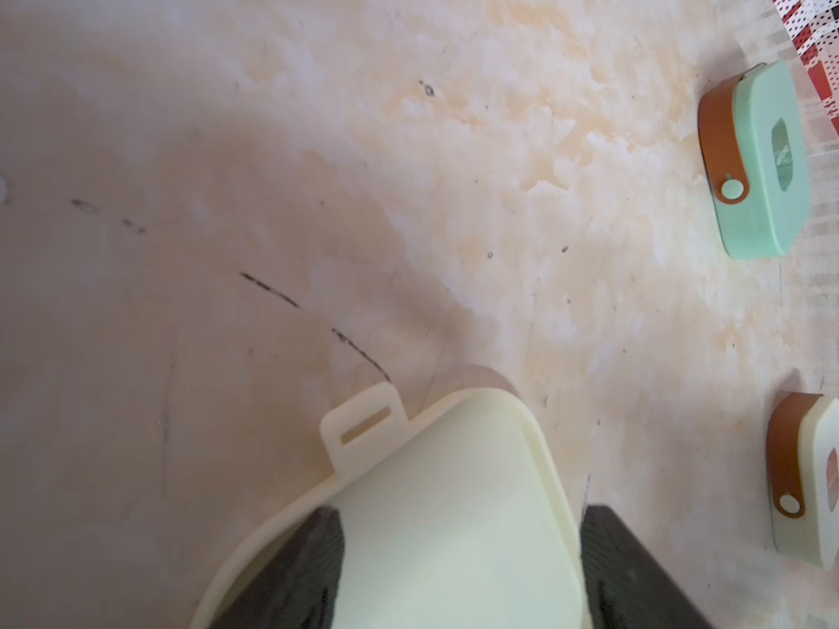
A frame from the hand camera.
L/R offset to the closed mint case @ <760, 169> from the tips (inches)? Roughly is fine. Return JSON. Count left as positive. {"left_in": -7}
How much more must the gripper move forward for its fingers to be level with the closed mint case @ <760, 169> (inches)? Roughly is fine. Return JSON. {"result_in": 7}
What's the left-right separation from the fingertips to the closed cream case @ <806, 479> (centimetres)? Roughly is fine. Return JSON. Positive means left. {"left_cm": -24}
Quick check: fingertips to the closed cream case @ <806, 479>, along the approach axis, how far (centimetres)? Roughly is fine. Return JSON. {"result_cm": 14}
